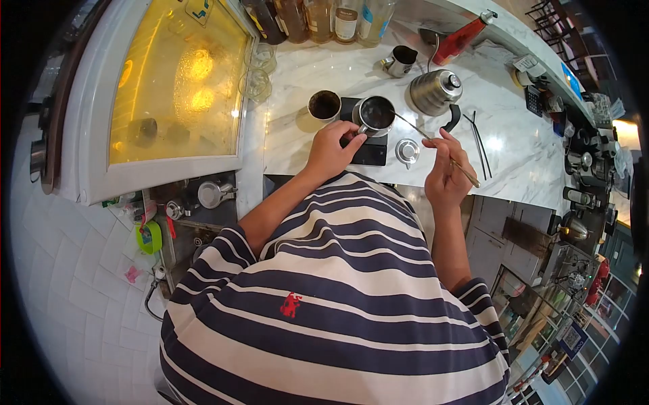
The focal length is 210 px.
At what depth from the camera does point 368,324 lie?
163mm

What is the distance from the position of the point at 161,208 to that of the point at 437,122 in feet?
3.284

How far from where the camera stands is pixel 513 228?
0.895 metres

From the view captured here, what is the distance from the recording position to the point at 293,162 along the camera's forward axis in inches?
22.27

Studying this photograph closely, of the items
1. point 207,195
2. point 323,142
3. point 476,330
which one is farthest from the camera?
point 207,195

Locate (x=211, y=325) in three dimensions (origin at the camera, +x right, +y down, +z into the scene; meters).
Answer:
(-0.113, 0.111, 0.154)

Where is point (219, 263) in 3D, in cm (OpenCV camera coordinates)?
(-16.4, 8.0, 27.2)

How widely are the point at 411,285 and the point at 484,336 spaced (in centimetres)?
13.8

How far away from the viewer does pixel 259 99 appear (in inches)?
20.27

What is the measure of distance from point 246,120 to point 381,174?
41.8 centimetres

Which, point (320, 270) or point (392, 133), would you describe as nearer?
point (320, 270)

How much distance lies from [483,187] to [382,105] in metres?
0.482

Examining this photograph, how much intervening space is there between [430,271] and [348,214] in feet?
0.472

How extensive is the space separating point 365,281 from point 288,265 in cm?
8.3

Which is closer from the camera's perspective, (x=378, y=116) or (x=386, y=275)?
(x=386, y=275)

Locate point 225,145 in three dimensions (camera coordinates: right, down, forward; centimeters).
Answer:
(-25.3, -15.9, 44.4)

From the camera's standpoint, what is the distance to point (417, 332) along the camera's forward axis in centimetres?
15.6

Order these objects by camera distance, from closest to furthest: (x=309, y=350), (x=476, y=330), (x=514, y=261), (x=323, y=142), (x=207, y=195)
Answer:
(x=309, y=350) → (x=476, y=330) → (x=323, y=142) → (x=207, y=195) → (x=514, y=261)

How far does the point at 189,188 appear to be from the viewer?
56.6 centimetres

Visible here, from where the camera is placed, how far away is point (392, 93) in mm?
512

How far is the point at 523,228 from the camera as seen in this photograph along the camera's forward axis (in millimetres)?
816

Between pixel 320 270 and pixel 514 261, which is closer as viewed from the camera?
pixel 320 270

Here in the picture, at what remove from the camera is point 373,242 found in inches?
10.11
